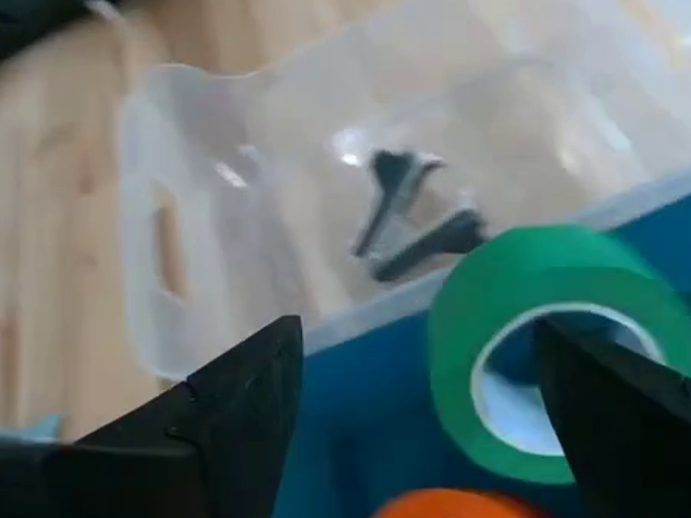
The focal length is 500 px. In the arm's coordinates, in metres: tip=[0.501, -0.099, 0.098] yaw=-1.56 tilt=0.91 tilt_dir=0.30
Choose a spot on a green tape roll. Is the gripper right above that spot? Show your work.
Green tape roll: pixel (554, 267)
Going straight down, the gripper lands at: (432, 338)
Error right in the picture ≈ 0.028 m
Error up in the picture ≈ 0.009 m
Picture right, in the arm's axes = (cos(yaw), sin(yaw)) = (cos(-1.56), sin(-1.56)) = (0.011, -1.000)
Picture up, in the arm's axes = (-sin(yaw), cos(yaw)) = (1.000, 0.011)
Move = error right × picture right + error up × picture up = 0.028 × (0.011, -1.000) + 0.009 × (1.000, 0.011) = (0.009, -0.028) m
Target = tip + move = (0.501, -0.099) + (0.009, -0.028) = (0.510, -0.127) m
Length of the move = √(0.009² + (-0.028)²) = 0.029 m
Lined up (within 0.02 m)? 0.029 ≥ 0.02, so no
